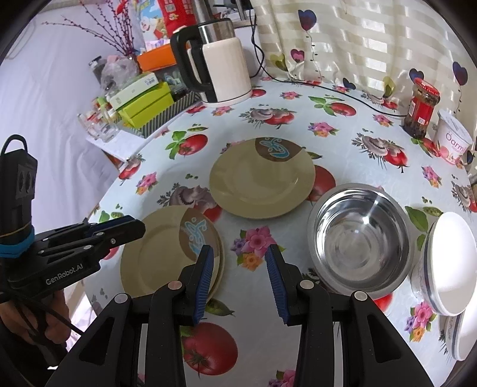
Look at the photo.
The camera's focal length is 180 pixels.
The breadth of the beige plate at 262,178 is about 146 millimetres.
The actual distance between the white electric kettle at 212,67 and the steel bowl at 360,245 is close to 446 millimetres.
